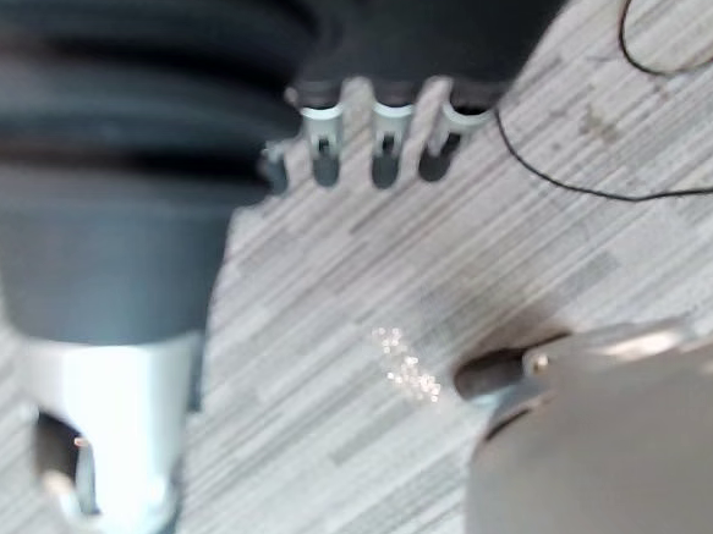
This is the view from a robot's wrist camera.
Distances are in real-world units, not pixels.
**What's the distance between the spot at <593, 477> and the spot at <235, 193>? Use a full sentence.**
The spot at <593, 477> and the spot at <235, 193> are 0.155 m apart.

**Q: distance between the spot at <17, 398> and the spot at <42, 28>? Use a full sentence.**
Measured point to point, the spot at <17, 398> and the spot at <42, 28> are 1.015 m apart.

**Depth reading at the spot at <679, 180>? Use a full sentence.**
Seen from the camera, the spot at <679, 180> lies at a depth of 0.526 m.

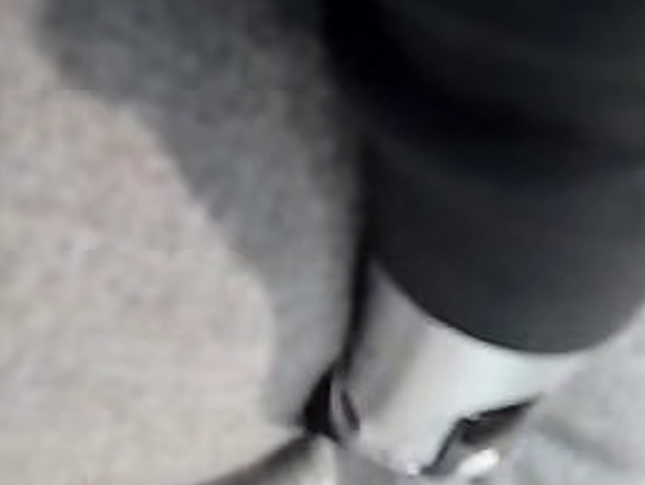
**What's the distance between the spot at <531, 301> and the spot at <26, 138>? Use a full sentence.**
The spot at <531, 301> and the spot at <26, 138> are 0.046 m apart.

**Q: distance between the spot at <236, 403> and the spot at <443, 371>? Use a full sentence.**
Measured point to point, the spot at <236, 403> and the spot at <443, 371> are 0.021 m apart.

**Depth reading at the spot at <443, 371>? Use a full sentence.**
Seen from the camera, the spot at <443, 371> lies at a depth of 0.075 m.

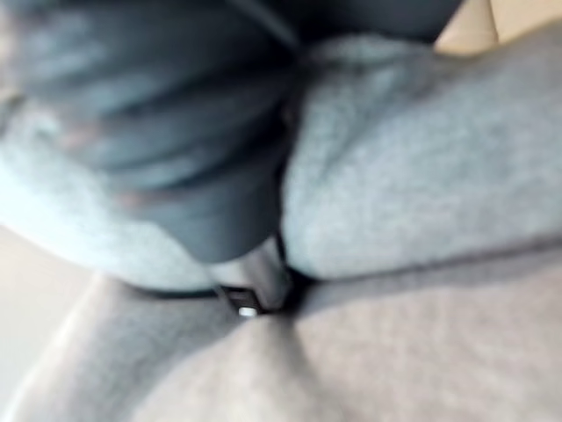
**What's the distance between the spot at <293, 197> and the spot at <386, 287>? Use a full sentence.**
The spot at <293, 197> and the spot at <386, 287> are 0.030 m apart.

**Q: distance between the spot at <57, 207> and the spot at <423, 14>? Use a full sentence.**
Measured point to point, the spot at <57, 207> and the spot at <423, 14> are 0.092 m apart.

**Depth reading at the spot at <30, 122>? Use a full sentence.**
Seen from the camera, the spot at <30, 122> lies at a depth of 0.062 m.

